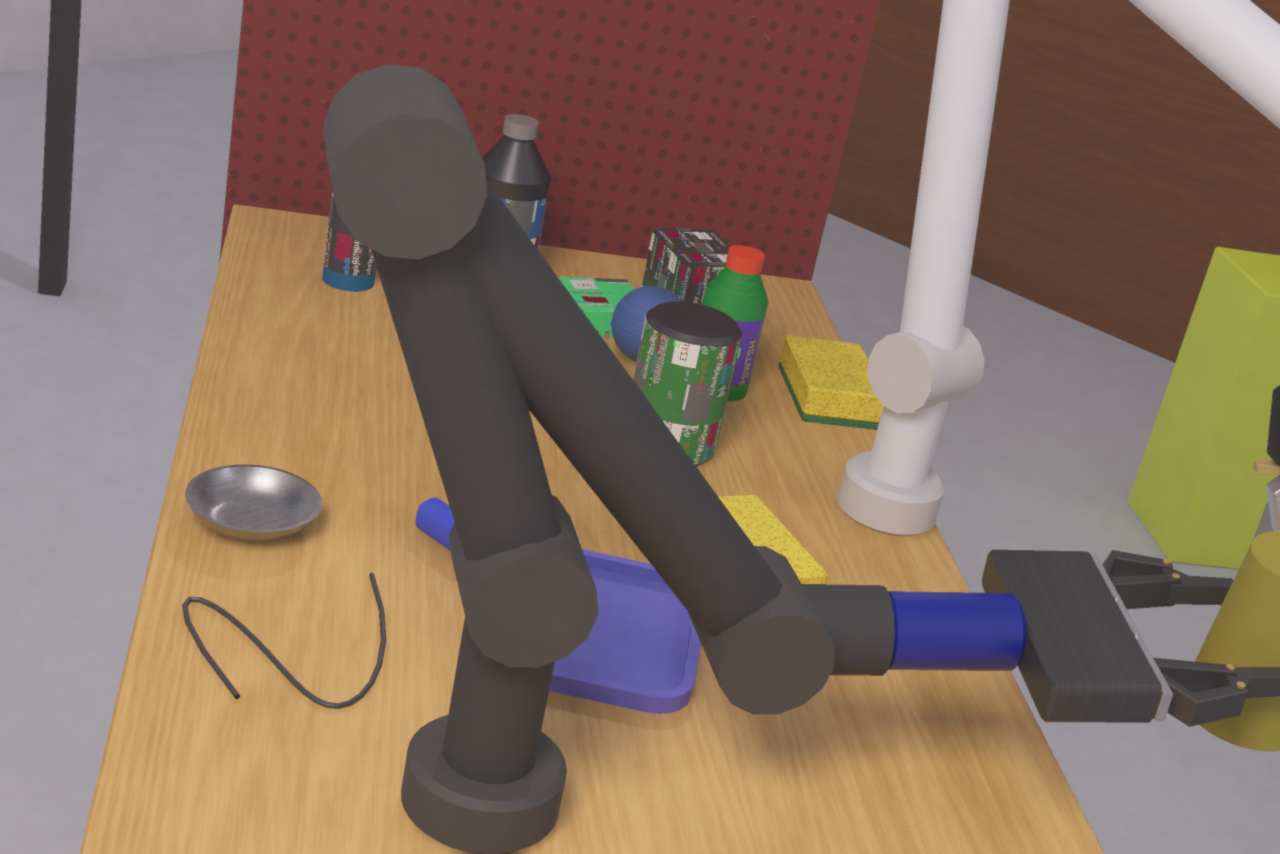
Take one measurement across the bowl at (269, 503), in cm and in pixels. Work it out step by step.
True span ≈ 8.6 cm
Opposite edges: (186, 497), (320, 508)
Span in pixels = √((320 − 186)² + (508 − 497)²) = 134 px
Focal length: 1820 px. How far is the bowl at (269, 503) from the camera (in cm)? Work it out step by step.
Depth = focal length × true span / span in pixels = 1820 × 8.6 / 134 = 116.8 cm
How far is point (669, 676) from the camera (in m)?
1.129
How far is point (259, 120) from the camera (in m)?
1.714
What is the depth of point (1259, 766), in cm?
285.0
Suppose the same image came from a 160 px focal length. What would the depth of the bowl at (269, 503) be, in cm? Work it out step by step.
Depth = focal length × true span / span in pixels = 160 × 8.6 / 134 = 10.3 cm
